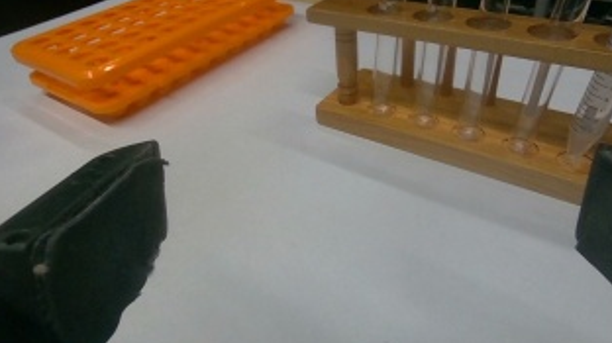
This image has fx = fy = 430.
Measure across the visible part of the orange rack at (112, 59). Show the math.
Actual size ≈ 23.5 cm
Opposite edges: (44, 88), (276, 3)
Apparent size = √((276 − 44)² + (88 − 3)²) = 247 px
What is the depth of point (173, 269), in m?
0.213
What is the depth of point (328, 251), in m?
0.215
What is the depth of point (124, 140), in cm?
31.2
